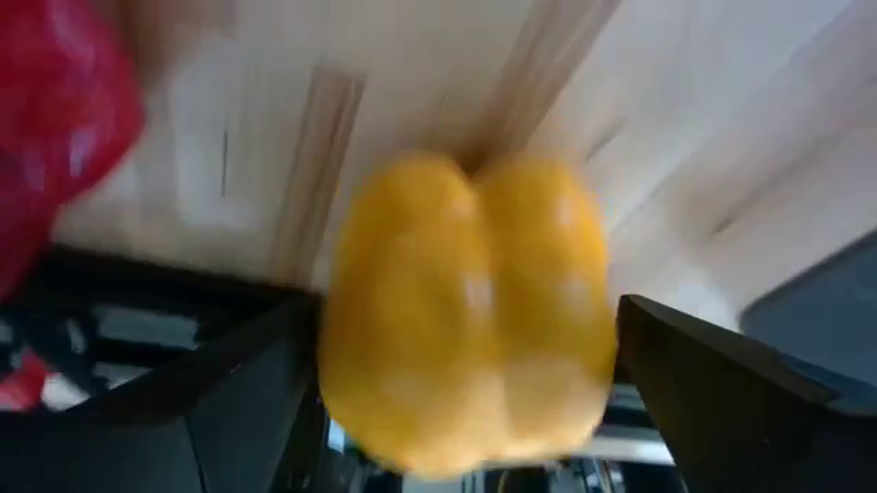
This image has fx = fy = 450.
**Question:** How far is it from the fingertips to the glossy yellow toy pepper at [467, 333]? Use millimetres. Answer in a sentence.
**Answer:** The glossy yellow toy pepper at [467, 333] is located 26 mm from the end effector's fingertips.

